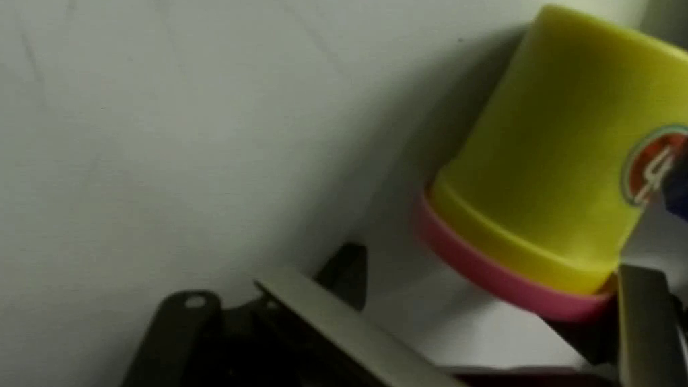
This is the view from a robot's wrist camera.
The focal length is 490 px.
Is the spot at pixel [419, 186] less than 210 mm away from where the picture was taken? -> yes
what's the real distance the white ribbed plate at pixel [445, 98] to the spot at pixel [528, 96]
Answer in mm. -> no white ribbed plate visible
